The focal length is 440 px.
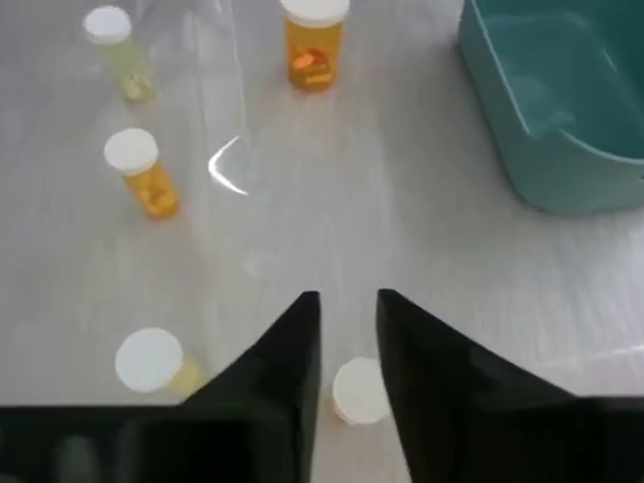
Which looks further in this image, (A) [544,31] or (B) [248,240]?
(A) [544,31]

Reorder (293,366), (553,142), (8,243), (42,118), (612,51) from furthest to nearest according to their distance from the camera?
(612,51)
(42,118)
(8,243)
(553,142)
(293,366)

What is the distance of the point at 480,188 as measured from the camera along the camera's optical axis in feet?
0.949

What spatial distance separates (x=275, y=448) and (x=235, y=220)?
236 millimetres

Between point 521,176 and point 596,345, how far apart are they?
0.350ft

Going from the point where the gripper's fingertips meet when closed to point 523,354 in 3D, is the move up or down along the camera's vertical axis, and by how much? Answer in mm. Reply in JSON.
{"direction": "down", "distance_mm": 46}

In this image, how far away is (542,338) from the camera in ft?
0.822

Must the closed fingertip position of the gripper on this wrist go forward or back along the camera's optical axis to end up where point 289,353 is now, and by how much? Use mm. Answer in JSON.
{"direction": "back", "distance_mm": 37}

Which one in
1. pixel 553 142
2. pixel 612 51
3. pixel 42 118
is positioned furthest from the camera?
pixel 612 51

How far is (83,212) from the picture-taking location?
0.271 meters

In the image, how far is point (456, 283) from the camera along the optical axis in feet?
0.860

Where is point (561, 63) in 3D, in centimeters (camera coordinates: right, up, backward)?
(18.5, 13.8, -33.6)

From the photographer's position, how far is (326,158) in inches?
11.58

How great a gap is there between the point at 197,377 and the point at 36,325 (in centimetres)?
9.8

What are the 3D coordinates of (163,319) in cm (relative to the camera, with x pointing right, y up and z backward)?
(-9.0, -4.5, -24.6)

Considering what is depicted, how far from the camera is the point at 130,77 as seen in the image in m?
0.291

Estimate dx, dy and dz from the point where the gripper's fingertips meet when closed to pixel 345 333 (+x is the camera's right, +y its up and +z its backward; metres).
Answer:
(0.005, -0.034, -0.138)

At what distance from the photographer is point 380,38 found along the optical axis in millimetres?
341

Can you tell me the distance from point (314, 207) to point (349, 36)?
0.507ft

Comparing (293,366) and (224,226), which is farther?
(224,226)

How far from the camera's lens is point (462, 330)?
0.251m

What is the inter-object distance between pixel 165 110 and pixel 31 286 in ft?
0.473

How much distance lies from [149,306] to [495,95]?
0.812ft

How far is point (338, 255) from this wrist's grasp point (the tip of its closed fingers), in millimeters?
157

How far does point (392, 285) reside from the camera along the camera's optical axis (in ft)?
0.853

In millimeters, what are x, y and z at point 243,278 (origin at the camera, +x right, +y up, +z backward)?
(-47, -22, -258)

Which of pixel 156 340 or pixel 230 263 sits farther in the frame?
pixel 230 263
